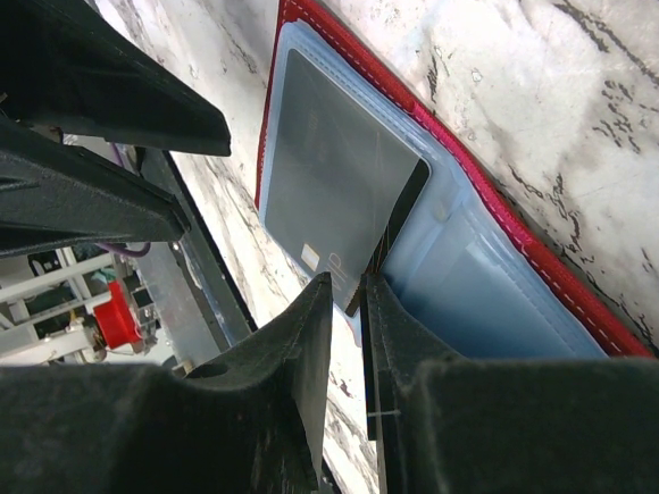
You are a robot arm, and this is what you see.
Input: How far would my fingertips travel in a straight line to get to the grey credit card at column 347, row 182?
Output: The grey credit card at column 347, row 182 is 3.6 centimetres away.
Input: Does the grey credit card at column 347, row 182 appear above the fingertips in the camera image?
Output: Yes.
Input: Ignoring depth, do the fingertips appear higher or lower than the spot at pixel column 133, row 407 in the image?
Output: The fingertips are higher in the image.
